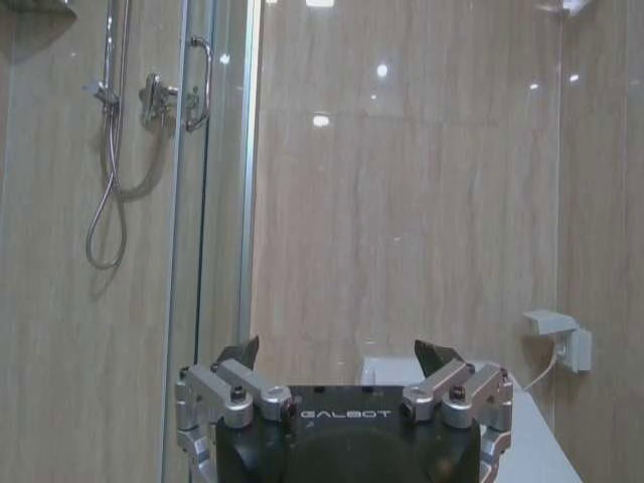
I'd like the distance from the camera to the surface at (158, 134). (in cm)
Along the camera's viewing axis, the surface at (158, 134) is 111.4 centimetres out.
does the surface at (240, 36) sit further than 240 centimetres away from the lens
Nope
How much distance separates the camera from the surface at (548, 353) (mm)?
From where the picture was taken, the surface at (548, 353) is about 1113 millimetres away.
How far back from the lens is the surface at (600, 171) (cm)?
The estimated depth of the surface at (600, 171) from the camera is 102.1 centimetres.
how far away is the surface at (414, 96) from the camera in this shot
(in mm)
The camera sees the surface at (414, 96) at a depth of 1169 millimetres.
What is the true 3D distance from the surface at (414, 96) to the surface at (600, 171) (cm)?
The vector from the surface at (414, 96) to the surface at (600, 171) has a length of 61.5 centimetres.
